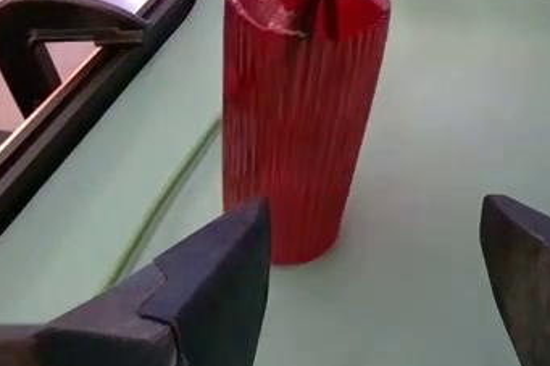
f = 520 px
[request] The black clamp located at column 49, row 28 is the goal; which way does the ribbed red vase located at column 297, row 78 move relative to the camera: farther or closer?
[reply] farther
[request] Taking the black clamp located at column 49, row 28 as the fixed target, in which direction, right or left, must the ribbed red vase located at column 297, row 78 travel within the frame?
[reply] left
[request] Down or up — which way should the gripper shift in the frame to retreat from the ribbed red vase located at column 297, row 78?
[reply] down
